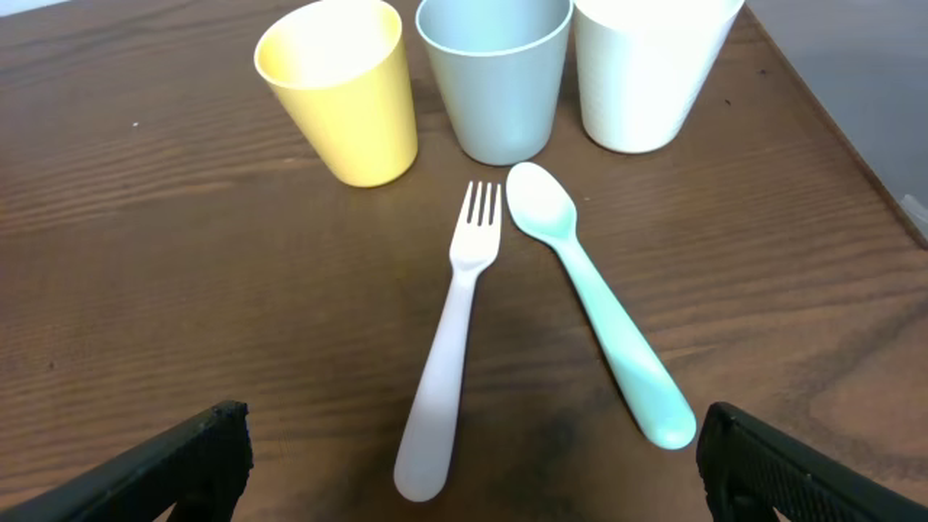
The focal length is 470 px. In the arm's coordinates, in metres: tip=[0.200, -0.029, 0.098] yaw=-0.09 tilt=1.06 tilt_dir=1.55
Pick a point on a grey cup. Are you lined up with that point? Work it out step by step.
Grey cup: pixel (495, 38)
Going straight down, the gripper lands at: (499, 502)
Error right in the image ≈ 0.008 m
Error up in the image ≈ 0.237 m
Image right, in the arm's axes = (cos(yaw), sin(yaw)) = (cos(-0.09), sin(-0.09)) = (0.996, -0.090)
Image up, in the arm's axes = (-sin(yaw), cos(yaw)) = (0.090, 0.996)
Move = error right * image right + error up * image up = 0.008 * (0.996, -0.090) + 0.237 * (0.090, 0.996) = (0.029, 0.235) m
Target = tip + move = (0.200, -0.029) + (0.029, 0.235) = (0.229, 0.206) m
Distance to move = sqrt(0.029^2 + 0.235^2) = 0.237 m
Lined up (within 0.02 m)? 0.237 >= 0.02, so no
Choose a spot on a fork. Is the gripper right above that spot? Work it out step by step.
Fork: pixel (424, 457)
Going straight down, the gripper lands at: (499, 502)
Error right in the image ≈ -0.031 m
Error up in the image ≈ 0.016 m
Image right, in the arm's axes = (cos(yaw), sin(yaw)) = (cos(-0.09), sin(-0.09)) = (0.996, -0.090)
Image up, in the arm's axes = (-sin(yaw), cos(yaw)) = (0.090, 0.996)
Move = error right * image right + error up * image up = -0.031 * (0.996, -0.090) + 0.016 * (0.090, 0.996) = (-0.029, 0.019) m
Target = tip + move = (0.200, -0.029) + (-0.029, 0.019) = (0.171, -0.010) m
Distance to move = sqrt((-0.029)^2 + 0.019^2) = 0.035 m
Lined up (within 0.02 m)? 0.035 >= 0.02, so no
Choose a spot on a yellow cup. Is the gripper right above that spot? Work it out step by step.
Yellow cup: pixel (329, 52)
Going straight down, the gripper lands at: (499, 502)
Error right in the image ≈ -0.085 m
Error up in the image ≈ 0.221 m
Image right, in the arm's axes = (cos(yaw), sin(yaw)) = (cos(-0.09), sin(-0.09)) = (0.996, -0.090)
Image up, in the arm's axes = (-sin(yaw), cos(yaw)) = (0.090, 0.996)
Move = error right * image right + error up * image up = -0.085 * (0.996, -0.090) + 0.221 * (0.090, 0.996) = (-0.065, 0.228) m
Target = tip + move = (0.200, -0.029) + (-0.065, 0.228) = (0.135, 0.199) m
Distance to move = sqrt((-0.065)^2 + 0.228^2) = 0.237 m
Lined up (within 0.02 m)? 0.237 >= 0.02, so no
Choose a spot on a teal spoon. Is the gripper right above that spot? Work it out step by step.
Teal spoon: pixel (543, 209)
Going straight down, the gripper lands at: (499, 502)
Error right in the image ≈ 0.028 m
Error up in the image ≈ 0.141 m
Image right, in the arm's axes = (cos(yaw), sin(yaw)) = (cos(-0.09), sin(-0.09)) = (0.996, -0.090)
Image up, in the arm's axes = (-sin(yaw), cos(yaw)) = (0.090, 0.996)
Move = error right * image right + error up * image up = 0.028 * (0.996, -0.090) + 0.141 * (0.090, 0.996) = (0.041, 0.138) m
Target = tip + move = (0.200, -0.029) + (0.041, 0.138) = (0.241, 0.109) m
Distance to move = sqrt(0.041^2 + 0.138^2) = 0.144 m
Lined up (within 0.02 m)? 0.144 >= 0.02, so no
